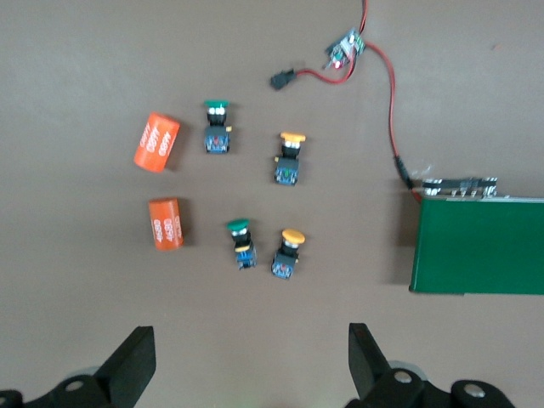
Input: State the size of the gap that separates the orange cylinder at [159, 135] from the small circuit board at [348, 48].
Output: 9 inches
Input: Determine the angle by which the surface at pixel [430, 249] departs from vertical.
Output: 86 deg
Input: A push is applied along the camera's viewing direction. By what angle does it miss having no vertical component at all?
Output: 77 deg
